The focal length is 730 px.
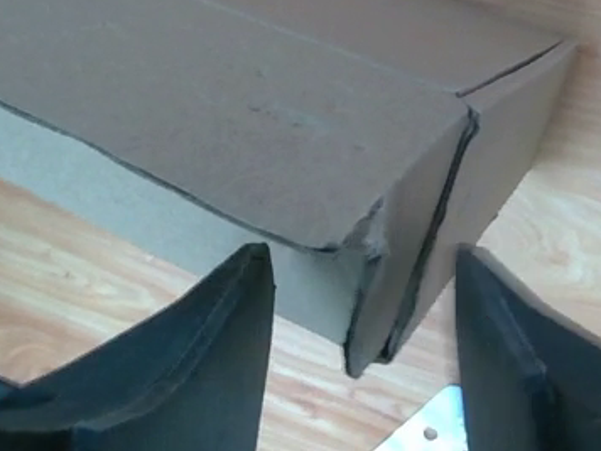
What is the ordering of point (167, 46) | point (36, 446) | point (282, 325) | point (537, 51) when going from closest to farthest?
point (36, 446), point (167, 46), point (537, 51), point (282, 325)

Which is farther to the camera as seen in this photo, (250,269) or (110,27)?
(110,27)

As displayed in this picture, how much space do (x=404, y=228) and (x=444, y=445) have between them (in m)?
0.238

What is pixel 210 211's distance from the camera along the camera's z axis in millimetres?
131

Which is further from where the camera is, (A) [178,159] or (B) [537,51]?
(B) [537,51]

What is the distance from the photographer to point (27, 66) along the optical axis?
0.508 feet

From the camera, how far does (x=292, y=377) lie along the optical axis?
0.384 m

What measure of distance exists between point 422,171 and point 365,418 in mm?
250

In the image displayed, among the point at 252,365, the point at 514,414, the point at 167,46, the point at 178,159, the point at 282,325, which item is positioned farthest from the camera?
the point at 282,325

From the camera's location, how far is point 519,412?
0.073 m

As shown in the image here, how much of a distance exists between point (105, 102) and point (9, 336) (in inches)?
13.93

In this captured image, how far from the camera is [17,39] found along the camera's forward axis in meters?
0.162

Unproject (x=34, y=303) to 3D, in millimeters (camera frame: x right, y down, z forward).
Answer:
(-156, 45, 447)

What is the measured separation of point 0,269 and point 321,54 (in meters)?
0.344

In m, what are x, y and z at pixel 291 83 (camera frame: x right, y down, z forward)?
(-0.002, -0.031, 0.159)

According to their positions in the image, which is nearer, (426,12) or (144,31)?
(144,31)

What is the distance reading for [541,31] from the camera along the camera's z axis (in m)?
0.287

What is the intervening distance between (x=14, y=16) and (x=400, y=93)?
0.091m

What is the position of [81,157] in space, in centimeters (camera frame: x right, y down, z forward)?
(-4.2, -1.3, 14.5)

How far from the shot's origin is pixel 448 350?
0.345 metres

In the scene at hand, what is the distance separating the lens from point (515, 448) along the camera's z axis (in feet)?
0.244

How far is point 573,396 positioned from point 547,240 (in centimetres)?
25.7

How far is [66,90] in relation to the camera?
0.150 metres
